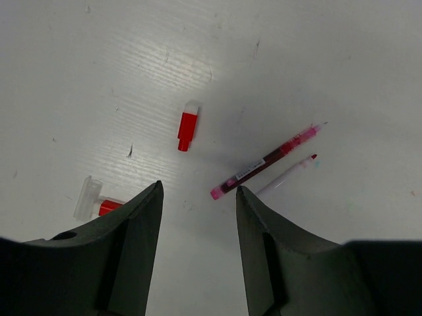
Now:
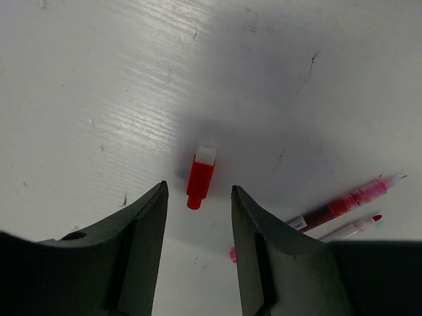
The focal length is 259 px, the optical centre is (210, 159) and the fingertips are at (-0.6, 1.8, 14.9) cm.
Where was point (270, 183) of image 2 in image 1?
[237, 131]
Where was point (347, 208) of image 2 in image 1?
[292, 147]
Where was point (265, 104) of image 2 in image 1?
[230, 73]
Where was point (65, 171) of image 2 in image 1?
[87, 128]
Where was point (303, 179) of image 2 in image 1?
[260, 128]
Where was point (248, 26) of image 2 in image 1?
[216, 24]
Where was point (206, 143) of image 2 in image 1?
[191, 100]
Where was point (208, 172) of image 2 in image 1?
[193, 120]
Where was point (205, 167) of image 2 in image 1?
[191, 117]
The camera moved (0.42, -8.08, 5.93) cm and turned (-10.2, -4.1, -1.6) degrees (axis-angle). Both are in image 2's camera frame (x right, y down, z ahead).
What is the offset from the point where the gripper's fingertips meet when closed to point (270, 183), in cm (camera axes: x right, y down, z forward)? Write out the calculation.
In image 1: (237, 131)
Lens distortion: small
Without the rotation = (237, 131) rotated by (10.2, 4.1, 1.6) degrees = (259, 83)
Parallax in y = 83 - 183 = -100 px
Pixels from centre = 83 - 159 = -76 px
Depth = (focal length * move down - pixels from centre * move ahead) / parallax = (259 * (-8.08) - (-76) * 5.93) / (-100) = (-2092.72 - (-450.68)) / (-100) = -1642.04 / (-100) = 16.4 cm
Right of the camera = (x - centre x) * depth / focal length = (270 - 210) * 16.4 / 259 = 3.8 cm
Down from the camera = (y - centre y) * depth / focal length = (183 - 159) * 16.4 / 259 = 1.5 cm
Offset = (right, down, depth) - fingertips = (3.8, 1.5, 16.4) - (-0.6, 1.8, 14.9) = (4.4, -0.3, 1.5) cm
Would the fingertips close on that exact spot? maybe
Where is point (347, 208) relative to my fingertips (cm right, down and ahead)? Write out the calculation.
In image 1: (292, 147)
Lens distortion: small
Without the rotation = (292, 147) rotated by (10.2, 4.1, 1.6) degrees = (316, 102)
Parallax in y = 102 - 208 = -106 px
Pixels from centre = 102 - 159 = -57 px
Depth = (focal length * move down - pixels from centre * move ahead) / parallax = (259 * (-8.08) - (-57) * 5.93) / (-106) = (-2092.72 - (-338.01)) / (-106) = -1754.71 / (-106) = 16.6 cm
Right of the camera = (x - centre x) * depth / focal length = (347 - 210) * 16.6 / 259 = 8.8 cm
Down from the camera = (y - centre y) * depth / focal length = (208 - 159) * 16.6 / 259 = 3.1 cm
Offset = (right, down, depth) - fingertips = (8.8, 3.1, 16.6) - (-0.6, 1.8, 14.9) = (9.4, 1.3, 1.7) cm
Would the fingertips close on that exact spot? no
